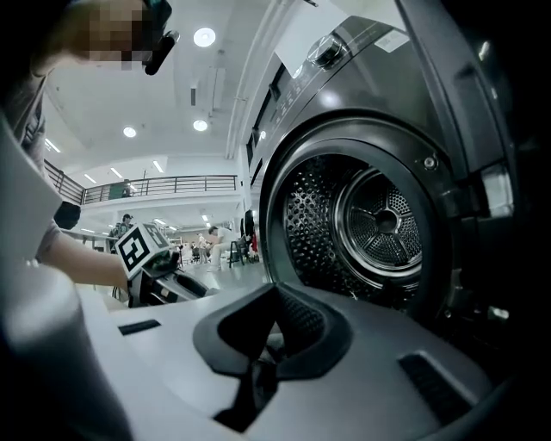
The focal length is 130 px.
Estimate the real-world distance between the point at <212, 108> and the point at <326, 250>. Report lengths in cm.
550.8

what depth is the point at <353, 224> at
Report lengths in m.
0.605

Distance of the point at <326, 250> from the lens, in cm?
63.3

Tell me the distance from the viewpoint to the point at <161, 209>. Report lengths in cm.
414.4

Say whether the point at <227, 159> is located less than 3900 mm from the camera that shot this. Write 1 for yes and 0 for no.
0

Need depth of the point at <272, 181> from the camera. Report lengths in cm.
35.1

